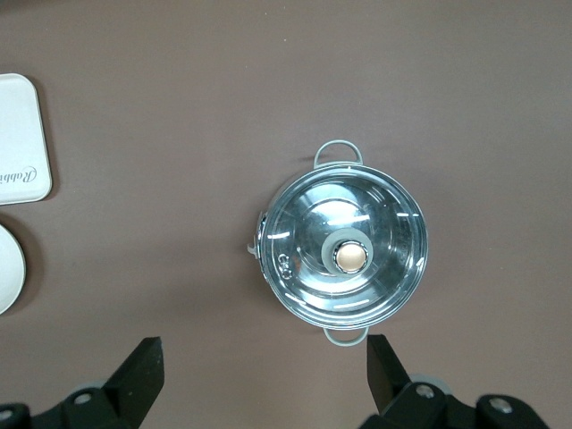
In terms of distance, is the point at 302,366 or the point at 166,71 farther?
the point at 302,366

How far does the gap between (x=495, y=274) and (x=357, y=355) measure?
29.6 centimetres

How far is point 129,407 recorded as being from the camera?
0.118 metres

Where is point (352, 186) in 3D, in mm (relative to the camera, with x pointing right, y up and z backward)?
(102, 47, -550)

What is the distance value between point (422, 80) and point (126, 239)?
597 mm

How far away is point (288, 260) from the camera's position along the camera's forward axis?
562 mm

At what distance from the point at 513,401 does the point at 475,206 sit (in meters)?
0.598

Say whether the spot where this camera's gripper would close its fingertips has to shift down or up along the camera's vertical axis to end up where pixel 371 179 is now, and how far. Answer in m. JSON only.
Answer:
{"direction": "up", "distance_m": 0.113}

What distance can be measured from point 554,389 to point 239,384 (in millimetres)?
602

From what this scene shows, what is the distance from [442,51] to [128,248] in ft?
2.156

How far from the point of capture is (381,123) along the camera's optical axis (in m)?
0.605

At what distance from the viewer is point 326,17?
586 mm

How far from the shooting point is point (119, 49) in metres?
0.590

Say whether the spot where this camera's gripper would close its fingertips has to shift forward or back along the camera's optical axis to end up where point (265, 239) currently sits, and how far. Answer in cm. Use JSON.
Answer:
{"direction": "forward", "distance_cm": 37.4}

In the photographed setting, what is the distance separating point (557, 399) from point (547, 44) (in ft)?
2.155

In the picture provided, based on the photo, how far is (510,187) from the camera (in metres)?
0.617

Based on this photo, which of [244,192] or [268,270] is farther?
[244,192]

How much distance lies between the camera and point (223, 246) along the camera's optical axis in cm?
62.7

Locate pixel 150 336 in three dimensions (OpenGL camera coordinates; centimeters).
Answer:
(-25.8, -22.6, -64.4)

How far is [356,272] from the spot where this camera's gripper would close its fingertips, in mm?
302

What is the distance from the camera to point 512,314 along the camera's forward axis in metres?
0.642

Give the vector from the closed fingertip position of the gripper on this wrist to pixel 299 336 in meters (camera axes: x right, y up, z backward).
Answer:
(0.032, -0.166, -0.482)

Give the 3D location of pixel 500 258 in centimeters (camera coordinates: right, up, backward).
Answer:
(39.1, -7.9, -63.1)

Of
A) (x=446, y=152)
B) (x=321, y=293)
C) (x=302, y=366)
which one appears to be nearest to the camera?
(x=321, y=293)

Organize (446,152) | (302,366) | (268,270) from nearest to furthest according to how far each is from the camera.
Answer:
1. (268,270)
2. (446,152)
3. (302,366)

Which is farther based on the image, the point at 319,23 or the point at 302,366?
the point at 302,366

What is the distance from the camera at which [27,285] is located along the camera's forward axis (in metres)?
0.634
